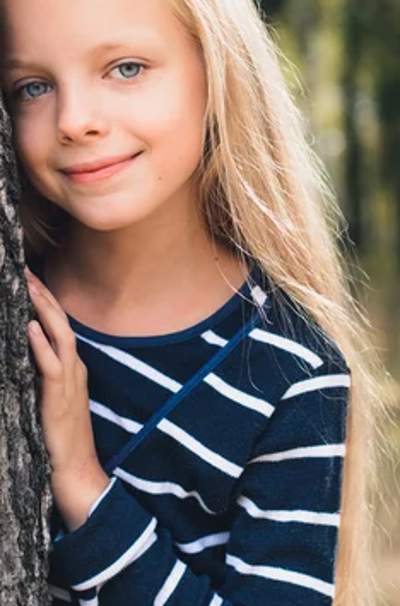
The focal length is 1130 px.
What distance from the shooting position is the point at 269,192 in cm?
167

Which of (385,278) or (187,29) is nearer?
(187,29)

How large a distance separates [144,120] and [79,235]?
28cm

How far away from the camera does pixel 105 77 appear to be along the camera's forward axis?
1.46 metres

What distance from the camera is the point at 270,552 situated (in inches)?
58.2

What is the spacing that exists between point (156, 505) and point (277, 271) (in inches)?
15.0

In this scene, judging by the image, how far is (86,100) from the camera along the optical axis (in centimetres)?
144

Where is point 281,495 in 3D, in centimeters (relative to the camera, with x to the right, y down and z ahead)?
(11, 25, 149)

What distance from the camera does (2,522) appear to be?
133cm

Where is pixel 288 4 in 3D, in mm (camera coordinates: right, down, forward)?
(961, -3258, 12363)

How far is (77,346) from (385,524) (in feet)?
12.4

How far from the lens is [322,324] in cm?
162

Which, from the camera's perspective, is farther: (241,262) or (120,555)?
(241,262)

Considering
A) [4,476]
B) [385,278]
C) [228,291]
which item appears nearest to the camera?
[4,476]

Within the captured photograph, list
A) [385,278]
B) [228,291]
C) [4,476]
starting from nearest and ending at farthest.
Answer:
[4,476] < [228,291] < [385,278]

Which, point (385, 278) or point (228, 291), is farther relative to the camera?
point (385, 278)

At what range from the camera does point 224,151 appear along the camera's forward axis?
1604 millimetres

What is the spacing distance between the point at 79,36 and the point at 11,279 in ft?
1.06

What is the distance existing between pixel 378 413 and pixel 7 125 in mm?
791

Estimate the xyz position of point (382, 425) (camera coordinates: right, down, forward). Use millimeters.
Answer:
(305, 205, 1891)

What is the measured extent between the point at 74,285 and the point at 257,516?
454 millimetres

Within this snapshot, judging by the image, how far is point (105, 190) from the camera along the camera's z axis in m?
1.50

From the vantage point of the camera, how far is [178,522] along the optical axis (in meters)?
1.53
